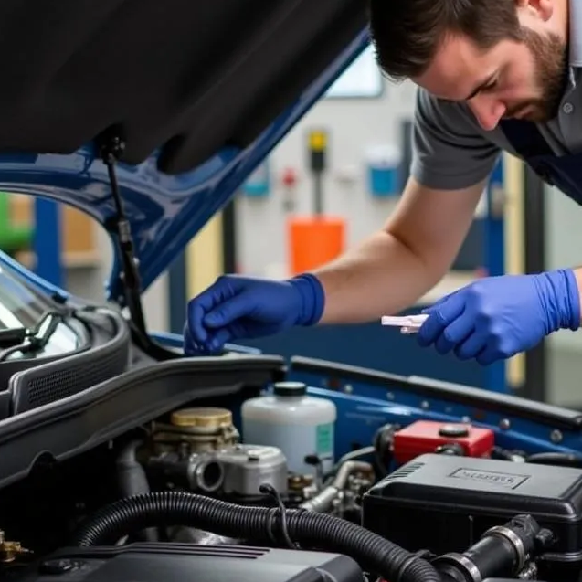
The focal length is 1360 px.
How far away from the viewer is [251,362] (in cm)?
235

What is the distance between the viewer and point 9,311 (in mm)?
2127

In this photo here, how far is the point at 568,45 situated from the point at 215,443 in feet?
2.72

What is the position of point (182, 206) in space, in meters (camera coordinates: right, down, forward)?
(-0.20, -0.15, 2.47)

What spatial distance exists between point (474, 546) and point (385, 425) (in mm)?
657

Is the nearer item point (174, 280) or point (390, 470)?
point (390, 470)

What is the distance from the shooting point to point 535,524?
1772 millimetres

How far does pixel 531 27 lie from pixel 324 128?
4.01 meters

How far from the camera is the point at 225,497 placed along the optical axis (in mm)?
1997

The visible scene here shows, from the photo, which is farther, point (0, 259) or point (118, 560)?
point (0, 259)

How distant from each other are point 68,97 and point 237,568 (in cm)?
80

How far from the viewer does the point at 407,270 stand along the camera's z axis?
2.62 metres

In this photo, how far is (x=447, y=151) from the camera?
251 centimetres

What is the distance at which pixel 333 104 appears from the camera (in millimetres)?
6053

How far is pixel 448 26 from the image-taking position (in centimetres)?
198

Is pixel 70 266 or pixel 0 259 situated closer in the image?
pixel 0 259

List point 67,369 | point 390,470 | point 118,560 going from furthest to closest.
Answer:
point 390,470 → point 67,369 → point 118,560

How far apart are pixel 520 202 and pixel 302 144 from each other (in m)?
0.99

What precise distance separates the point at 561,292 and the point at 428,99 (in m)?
0.63

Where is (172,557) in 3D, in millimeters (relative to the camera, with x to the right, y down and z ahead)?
(-140, 315, 1598)

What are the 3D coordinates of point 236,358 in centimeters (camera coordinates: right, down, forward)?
(-9, 11, 230)

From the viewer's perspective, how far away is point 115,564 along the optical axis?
158 cm

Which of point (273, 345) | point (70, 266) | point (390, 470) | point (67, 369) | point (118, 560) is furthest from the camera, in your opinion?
point (70, 266)
